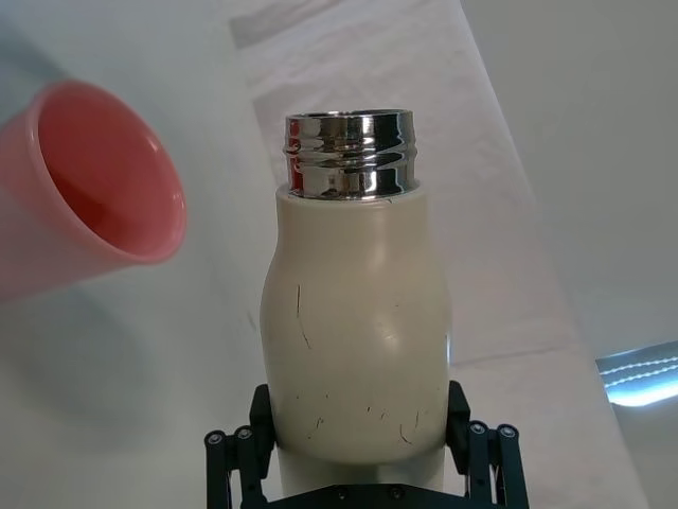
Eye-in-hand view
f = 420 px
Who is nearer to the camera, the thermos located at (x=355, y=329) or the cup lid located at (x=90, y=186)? Pretty sure it's the thermos.
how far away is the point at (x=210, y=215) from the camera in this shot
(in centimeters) Roughly 36.3 cm from the viewpoint.
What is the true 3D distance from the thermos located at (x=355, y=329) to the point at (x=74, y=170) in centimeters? I'd say 13.8 cm.
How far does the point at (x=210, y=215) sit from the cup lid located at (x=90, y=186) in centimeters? About 18.6 cm apart.
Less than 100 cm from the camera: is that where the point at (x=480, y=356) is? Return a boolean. true
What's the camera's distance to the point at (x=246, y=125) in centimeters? The point at (x=246, y=125) sits about 52.5 cm away.
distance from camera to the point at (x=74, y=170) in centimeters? 17.1 cm, roughly.
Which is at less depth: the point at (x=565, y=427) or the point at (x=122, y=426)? The point at (x=122, y=426) is nearer the lens.
